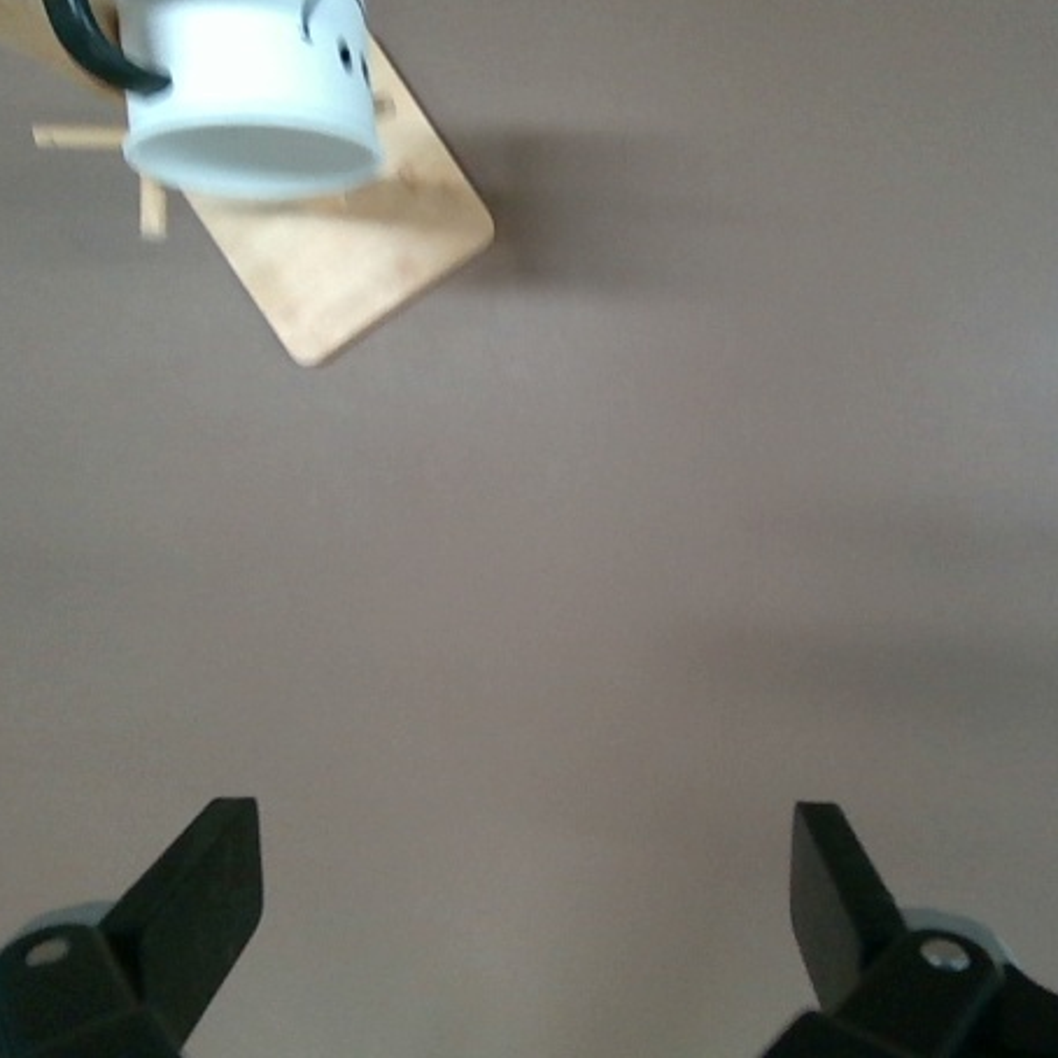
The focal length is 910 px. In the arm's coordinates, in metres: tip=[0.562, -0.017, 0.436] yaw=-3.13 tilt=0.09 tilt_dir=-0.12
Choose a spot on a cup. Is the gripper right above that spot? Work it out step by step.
Cup: pixel (262, 66)
Going straight down, the gripper lands at: (626, 550)
Error right in the picture ≈ -0.109 m
Error up in the picture ≈ 0.204 m
Picture right, in the arm's axes = (cos(yaw), sin(yaw)) = (cos(-3.13), sin(-3.13)) = (-1.000, -0.012)
Picture up, in the arm's axes = (-sin(yaw), cos(yaw)) = (0.012, -1.000)
Move = error right × picture right + error up × picture up = -0.109 × (-1.000, -0.012) + 0.204 × (0.012, -1.000) = (0.111, -0.203) m
New position = tip + move = (0.562, -0.017) + (0.111, -0.203) = (0.673, -0.220) m
Distance to move = √(0.111² + (-0.203)²) = 0.231 m
Lined up (within 0.02 m)? 0.231 ≥ 0.02, so no
